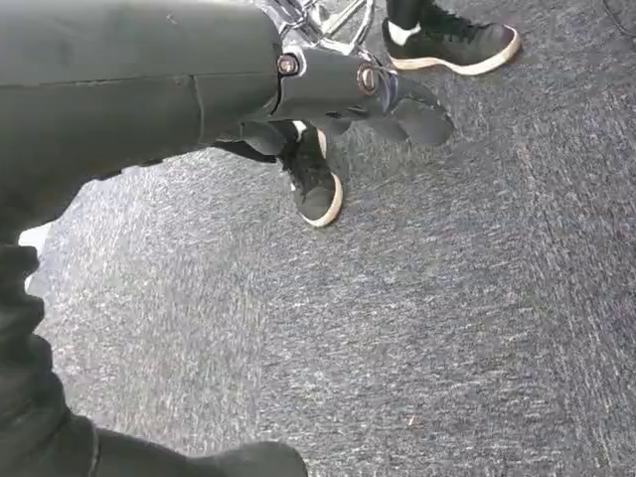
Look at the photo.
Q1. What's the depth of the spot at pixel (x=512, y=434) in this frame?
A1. 48.0 centimeters

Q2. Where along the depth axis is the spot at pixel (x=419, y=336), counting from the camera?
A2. 59.1 centimeters

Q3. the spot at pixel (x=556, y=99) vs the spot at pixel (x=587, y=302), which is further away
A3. the spot at pixel (x=556, y=99)

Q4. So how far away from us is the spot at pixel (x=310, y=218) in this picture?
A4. 77.7 centimeters

